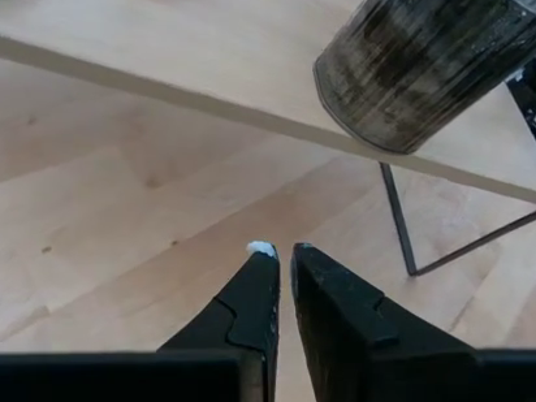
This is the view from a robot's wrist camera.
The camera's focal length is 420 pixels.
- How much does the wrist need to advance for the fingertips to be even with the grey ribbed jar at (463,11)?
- 8.0 cm
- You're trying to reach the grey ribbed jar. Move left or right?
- right
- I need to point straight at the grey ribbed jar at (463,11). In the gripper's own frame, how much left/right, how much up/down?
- right: 7.6 cm and up: 6.4 cm
